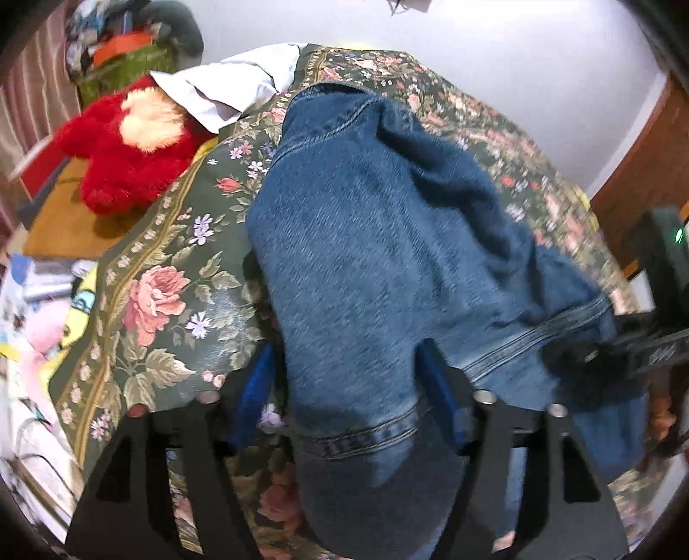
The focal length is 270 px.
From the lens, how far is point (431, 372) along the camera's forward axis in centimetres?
8.8

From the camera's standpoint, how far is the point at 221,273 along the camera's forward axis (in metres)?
0.157

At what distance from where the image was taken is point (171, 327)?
0.424 feet

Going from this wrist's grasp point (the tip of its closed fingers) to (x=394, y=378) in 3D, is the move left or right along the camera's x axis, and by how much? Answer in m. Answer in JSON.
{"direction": "right", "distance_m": 0.019}

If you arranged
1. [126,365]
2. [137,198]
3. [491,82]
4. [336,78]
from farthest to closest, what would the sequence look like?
[491,82], [336,78], [137,198], [126,365]

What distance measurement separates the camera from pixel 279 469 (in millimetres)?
121

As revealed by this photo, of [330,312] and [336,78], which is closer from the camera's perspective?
[330,312]

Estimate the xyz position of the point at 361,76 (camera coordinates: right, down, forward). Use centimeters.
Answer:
(3.4, -41.8, 43.3)

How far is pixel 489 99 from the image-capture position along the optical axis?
1.127 m

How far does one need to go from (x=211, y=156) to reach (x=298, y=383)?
8.86 inches

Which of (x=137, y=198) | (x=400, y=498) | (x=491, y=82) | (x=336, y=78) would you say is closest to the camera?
(x=400, y=498)

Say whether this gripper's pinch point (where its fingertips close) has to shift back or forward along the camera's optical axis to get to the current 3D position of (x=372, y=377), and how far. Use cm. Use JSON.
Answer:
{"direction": "back", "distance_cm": 3.8}

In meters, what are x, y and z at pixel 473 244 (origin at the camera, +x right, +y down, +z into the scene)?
(0.070, -0.018, 0.132)

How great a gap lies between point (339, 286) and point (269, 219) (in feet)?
0.151

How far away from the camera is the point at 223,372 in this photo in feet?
0.423

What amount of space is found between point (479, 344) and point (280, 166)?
5.60 inches

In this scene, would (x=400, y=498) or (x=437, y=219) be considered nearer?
(x=400, y=498)

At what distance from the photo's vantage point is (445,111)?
0.512 metres

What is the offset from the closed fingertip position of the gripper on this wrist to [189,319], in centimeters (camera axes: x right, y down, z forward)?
(-9.2, -1.0, 0.5)

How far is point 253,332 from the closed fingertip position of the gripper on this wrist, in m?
0.057

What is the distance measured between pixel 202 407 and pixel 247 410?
1.5 cm

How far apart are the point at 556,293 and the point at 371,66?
0.605 m

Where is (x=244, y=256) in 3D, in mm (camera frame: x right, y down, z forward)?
(-67, -14, 168)

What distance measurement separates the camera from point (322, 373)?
0.095m

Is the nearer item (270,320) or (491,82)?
(270,320)

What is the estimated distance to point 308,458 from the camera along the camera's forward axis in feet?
0.306

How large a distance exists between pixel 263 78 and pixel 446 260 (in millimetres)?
518
